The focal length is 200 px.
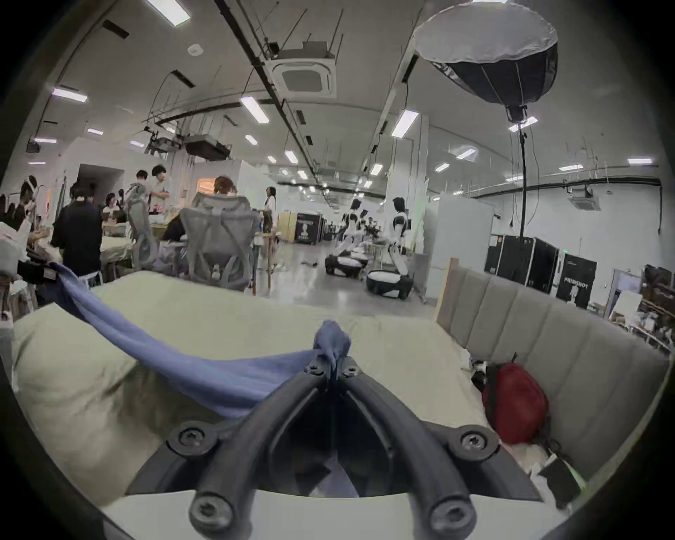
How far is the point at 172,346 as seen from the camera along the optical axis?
0.460m

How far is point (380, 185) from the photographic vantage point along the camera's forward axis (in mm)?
7205

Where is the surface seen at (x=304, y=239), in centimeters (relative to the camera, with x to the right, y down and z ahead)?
(-114.8, -109.8, 694.2)

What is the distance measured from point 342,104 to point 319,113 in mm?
902

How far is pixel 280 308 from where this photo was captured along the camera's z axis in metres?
0.920

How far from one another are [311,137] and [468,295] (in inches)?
314.20

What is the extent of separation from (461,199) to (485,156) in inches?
209.66

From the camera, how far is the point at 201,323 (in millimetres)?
642

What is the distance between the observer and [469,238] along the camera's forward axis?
264.0 cm

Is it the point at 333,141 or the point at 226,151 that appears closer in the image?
the point at 226,151

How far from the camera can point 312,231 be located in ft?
22.685

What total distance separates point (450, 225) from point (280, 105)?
4.211m

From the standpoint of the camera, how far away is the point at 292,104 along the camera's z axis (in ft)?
15.852

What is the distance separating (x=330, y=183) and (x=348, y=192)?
1111 millimetres

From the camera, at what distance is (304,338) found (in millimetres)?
703

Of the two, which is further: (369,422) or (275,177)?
(275,177)

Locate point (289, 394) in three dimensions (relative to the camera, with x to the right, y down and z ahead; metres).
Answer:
(-0.020, 0.052, 0.072)

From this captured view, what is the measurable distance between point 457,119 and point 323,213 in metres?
5.641

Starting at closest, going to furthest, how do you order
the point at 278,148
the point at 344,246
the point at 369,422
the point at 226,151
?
1. the point at 369,422
2. the point at 344,246
3. the point at 226,151
4. the point at 278,148

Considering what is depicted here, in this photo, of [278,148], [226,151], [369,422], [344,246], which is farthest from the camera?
[278,148]

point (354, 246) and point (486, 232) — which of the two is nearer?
point (486, 232)

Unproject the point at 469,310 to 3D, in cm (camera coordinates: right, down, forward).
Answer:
(57.4, 17.7, 73.9)

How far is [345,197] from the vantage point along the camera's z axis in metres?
7.305
